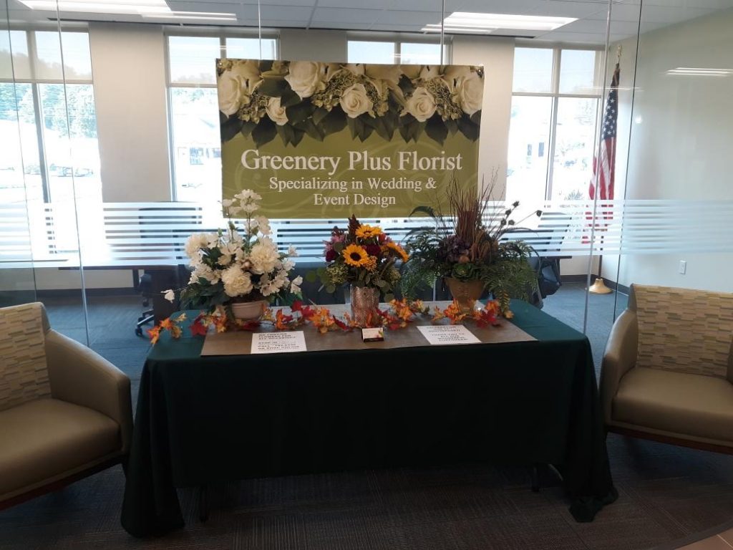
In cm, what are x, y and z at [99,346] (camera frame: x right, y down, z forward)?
(-214, 57, 436)

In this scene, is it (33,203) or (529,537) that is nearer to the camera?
(529,537)

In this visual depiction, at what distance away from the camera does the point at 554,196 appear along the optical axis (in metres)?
4.29

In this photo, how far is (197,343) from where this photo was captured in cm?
232

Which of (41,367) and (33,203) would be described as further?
(33,203)

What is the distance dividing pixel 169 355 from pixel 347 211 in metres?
1.83

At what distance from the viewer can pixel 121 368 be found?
13.5ft

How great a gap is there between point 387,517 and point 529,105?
3166 millimetres

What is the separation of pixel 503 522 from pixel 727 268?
3.30 m

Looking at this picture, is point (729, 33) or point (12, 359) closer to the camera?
point (12, 359)

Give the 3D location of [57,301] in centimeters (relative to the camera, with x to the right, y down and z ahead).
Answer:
(-216, 18, 380)

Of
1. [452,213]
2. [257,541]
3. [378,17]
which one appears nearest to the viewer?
[257,541]

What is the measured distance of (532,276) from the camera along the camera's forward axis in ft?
8.57

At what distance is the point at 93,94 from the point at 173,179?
74 cm

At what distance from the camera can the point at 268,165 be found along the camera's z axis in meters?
3.53

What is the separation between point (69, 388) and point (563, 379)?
227cm

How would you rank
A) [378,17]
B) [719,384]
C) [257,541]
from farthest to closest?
[378,17], [719,384], [257,541]

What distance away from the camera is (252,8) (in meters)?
3.85

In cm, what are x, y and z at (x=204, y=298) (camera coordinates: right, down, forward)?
(-72, 10, 240)

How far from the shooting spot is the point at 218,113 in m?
3.55

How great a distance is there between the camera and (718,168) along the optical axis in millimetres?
4270

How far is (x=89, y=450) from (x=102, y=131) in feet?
7.59

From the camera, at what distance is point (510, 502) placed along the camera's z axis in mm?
2527
